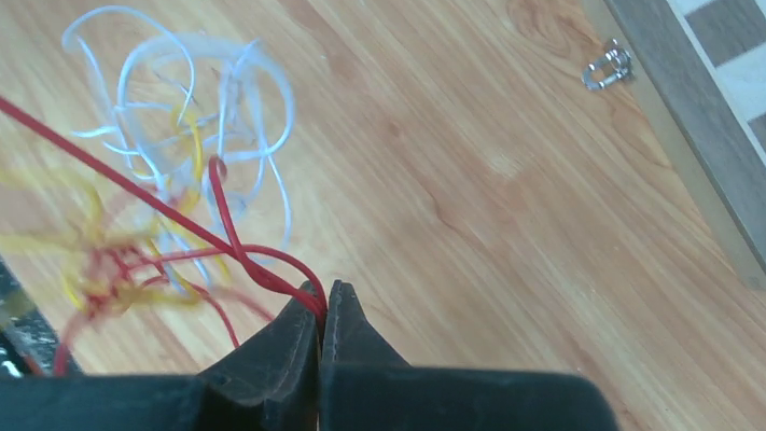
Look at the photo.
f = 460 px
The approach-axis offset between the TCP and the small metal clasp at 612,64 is 6 in.
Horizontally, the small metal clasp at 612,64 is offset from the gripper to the right.
